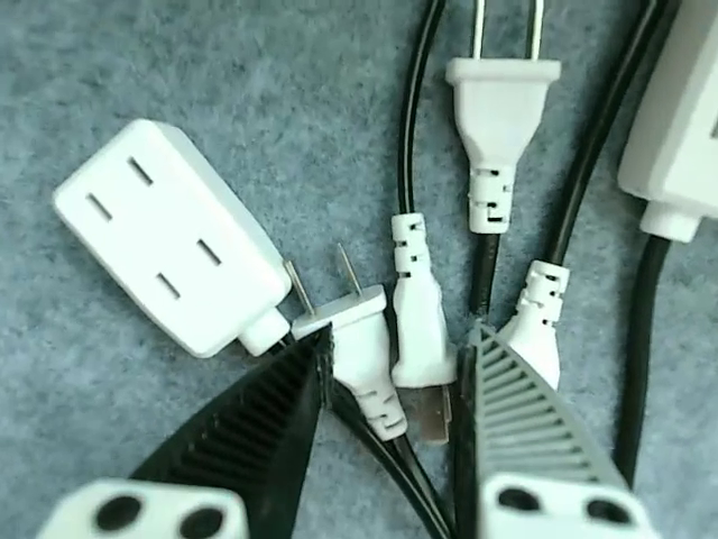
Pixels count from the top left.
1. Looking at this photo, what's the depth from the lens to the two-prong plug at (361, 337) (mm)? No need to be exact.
About 113 mm
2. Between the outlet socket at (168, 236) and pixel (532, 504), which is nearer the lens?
Pixel (532, 504)
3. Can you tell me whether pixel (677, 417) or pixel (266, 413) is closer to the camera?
Pixel (266, 413)
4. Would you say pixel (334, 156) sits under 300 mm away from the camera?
Yes
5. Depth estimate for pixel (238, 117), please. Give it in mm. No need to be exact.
About 113 mm
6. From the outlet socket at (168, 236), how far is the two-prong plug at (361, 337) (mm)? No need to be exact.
About 46 mm
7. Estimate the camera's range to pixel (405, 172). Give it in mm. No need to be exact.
About 110 mm
